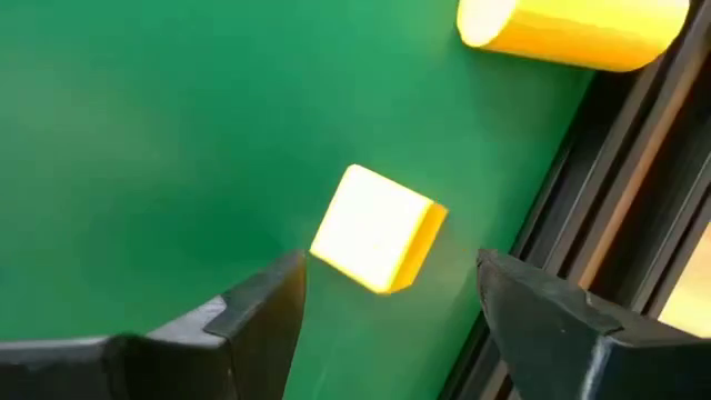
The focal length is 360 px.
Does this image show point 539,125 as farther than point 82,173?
Yes

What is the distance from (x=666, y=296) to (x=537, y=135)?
8.8cm

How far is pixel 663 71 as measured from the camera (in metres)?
0.13

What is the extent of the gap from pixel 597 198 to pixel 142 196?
6.06 inches

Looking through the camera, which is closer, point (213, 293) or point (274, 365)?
point (274, 365)

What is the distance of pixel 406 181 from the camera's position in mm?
125

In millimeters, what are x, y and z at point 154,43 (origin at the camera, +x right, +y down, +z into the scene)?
(-56, -42, 96)

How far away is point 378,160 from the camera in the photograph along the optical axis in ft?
0.40

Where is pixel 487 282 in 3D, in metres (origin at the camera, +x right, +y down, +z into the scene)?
(0.034, 0.022, 0.099)

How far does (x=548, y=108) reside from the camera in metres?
0.14

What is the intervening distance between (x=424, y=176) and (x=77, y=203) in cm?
10.4

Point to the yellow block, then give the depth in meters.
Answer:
(378, 229), 0.111 meters

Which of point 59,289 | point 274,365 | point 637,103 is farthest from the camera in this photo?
point 637,103

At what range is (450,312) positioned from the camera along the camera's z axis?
0.14 meters

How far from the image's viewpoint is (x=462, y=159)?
0.13 m

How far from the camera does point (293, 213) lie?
0.381 ft

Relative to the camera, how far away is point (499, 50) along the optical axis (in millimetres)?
109

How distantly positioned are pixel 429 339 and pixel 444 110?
87 millimetres
